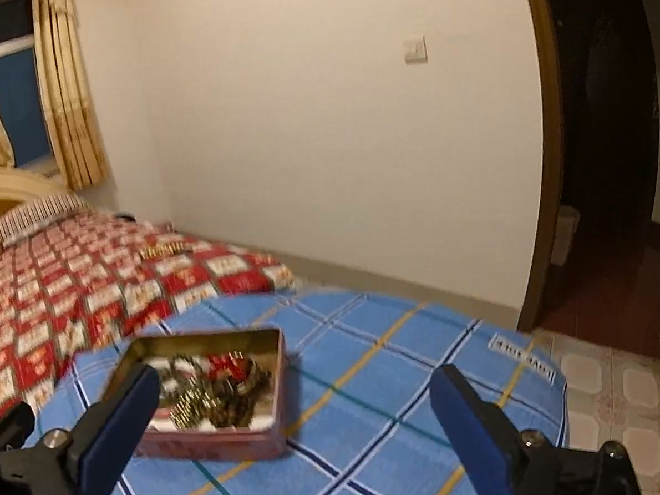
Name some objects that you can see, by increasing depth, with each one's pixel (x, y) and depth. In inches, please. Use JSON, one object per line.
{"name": "white light switch", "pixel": [415, 49], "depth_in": 36.7}
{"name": "white trash bin", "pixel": [568, 219], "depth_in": 51.7}

